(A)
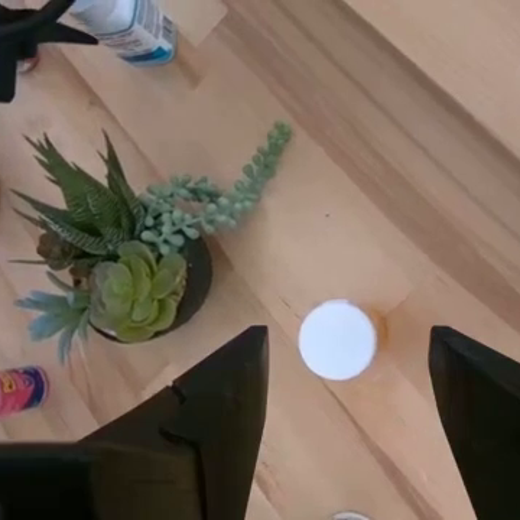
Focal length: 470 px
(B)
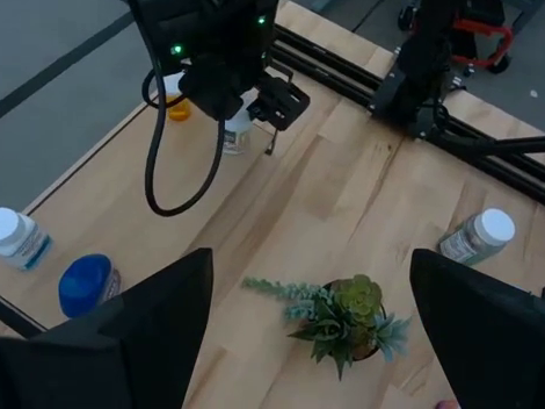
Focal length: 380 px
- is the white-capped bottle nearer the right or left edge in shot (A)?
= left
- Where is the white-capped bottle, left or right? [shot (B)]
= left
